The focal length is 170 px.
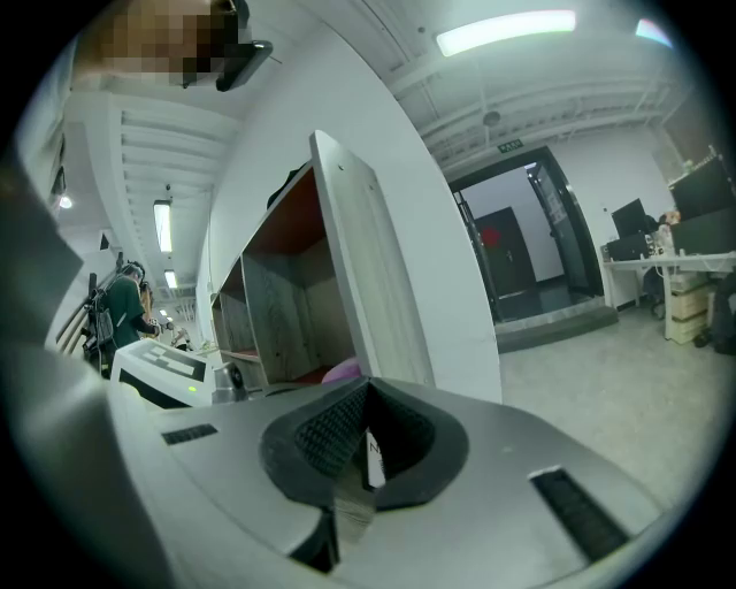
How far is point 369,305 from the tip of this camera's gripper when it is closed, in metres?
0.062

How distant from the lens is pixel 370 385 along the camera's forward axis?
97 mm

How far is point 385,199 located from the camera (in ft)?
0.856

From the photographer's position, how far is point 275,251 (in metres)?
0.344

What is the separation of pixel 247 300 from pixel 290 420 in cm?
31.1

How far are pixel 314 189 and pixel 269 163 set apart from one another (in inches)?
21.37

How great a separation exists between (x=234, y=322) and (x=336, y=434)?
60.9cm

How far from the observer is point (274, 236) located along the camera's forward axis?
28.3cm

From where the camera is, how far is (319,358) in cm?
38.4

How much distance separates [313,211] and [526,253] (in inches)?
139.04

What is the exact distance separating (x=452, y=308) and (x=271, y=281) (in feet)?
1.124

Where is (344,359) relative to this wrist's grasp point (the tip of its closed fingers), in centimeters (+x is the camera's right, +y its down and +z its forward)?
(-4.1, 9.2, 23.5)

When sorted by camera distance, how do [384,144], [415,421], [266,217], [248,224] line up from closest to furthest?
[415,421] → [266,217] → [384,144] → [248,224]

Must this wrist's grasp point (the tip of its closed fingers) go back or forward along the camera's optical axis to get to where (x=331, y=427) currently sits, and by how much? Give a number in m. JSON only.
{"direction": "back", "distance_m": 0.039}

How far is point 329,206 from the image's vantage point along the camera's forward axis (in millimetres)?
148

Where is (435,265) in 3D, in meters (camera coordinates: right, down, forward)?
(0.093, -0.033, 0.227)

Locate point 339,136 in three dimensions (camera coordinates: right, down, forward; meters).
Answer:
(-0.062, -0.341, 0.309)

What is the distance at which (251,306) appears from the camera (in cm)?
29.4

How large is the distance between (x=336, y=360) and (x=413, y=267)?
254 millimetres

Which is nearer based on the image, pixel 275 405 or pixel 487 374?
pixel 275 405

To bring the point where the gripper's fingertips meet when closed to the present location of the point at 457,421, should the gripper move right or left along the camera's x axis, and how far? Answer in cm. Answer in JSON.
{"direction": "right", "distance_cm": 4.1}

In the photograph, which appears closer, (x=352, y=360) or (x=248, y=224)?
(x=352, y=360)

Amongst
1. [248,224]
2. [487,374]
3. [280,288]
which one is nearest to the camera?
[487,374]

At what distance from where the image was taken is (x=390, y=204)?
25.8cm

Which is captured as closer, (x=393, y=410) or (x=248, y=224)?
(x=393, y=410)

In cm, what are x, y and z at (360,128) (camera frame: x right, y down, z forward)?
(-1.4, -32.8, 27.6)

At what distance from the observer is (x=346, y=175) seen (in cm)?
18.5
